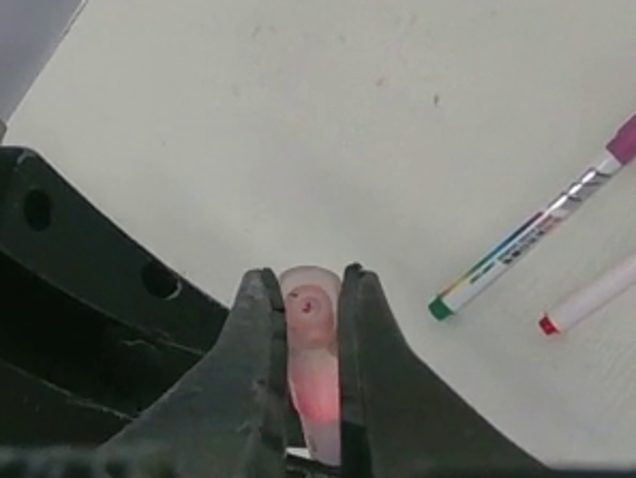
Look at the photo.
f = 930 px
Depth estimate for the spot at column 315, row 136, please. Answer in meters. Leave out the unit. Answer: 0.467
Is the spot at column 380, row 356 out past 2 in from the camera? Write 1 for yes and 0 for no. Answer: 1
